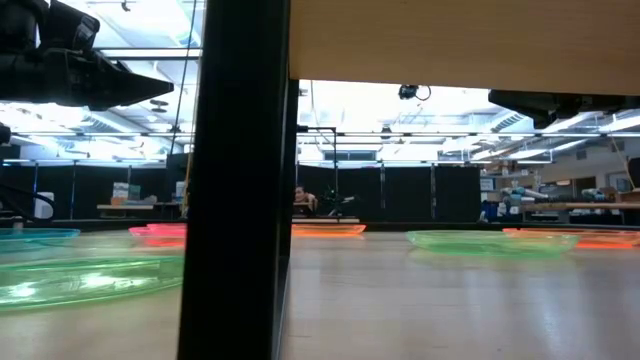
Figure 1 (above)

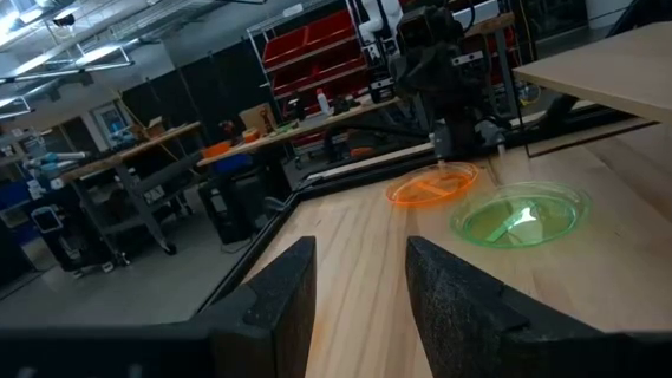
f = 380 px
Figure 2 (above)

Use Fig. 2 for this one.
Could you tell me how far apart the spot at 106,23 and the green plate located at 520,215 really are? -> Approximately 5.44 m.
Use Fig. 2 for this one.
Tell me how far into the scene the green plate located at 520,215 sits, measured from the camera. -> Approximately 0.48 m.
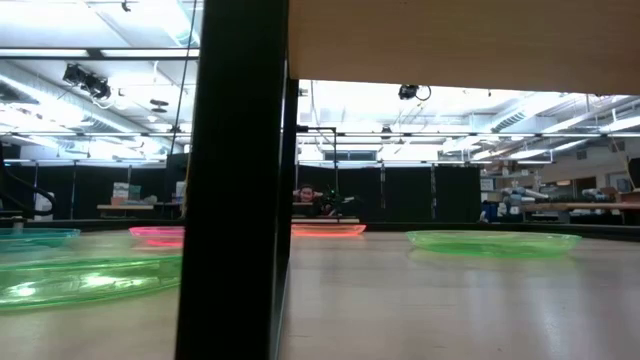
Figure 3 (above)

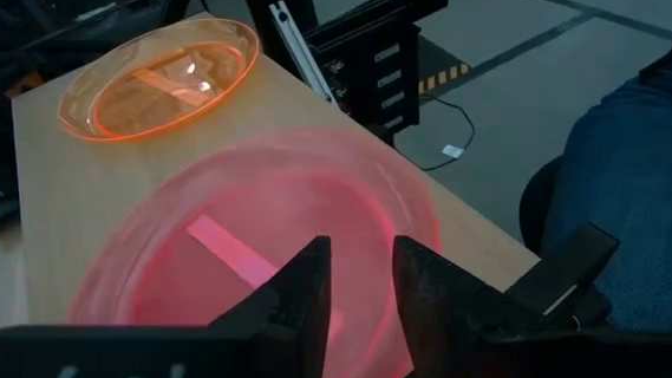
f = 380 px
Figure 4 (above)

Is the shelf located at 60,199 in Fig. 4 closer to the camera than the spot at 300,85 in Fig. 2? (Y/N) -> Y.
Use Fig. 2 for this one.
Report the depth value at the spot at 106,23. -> Approximately 4.55 m.
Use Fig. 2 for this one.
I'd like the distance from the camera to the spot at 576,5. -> Approximately 4.01 m.
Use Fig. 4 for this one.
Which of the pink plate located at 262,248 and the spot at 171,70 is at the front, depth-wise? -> The pink plate located at 262,248.
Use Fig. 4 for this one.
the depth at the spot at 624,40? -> Approximately 1.64 m.
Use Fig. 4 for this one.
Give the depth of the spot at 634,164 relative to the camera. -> Approximately 0.38 m.
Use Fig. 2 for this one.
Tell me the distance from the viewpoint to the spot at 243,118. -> Approximately 3.47 m.
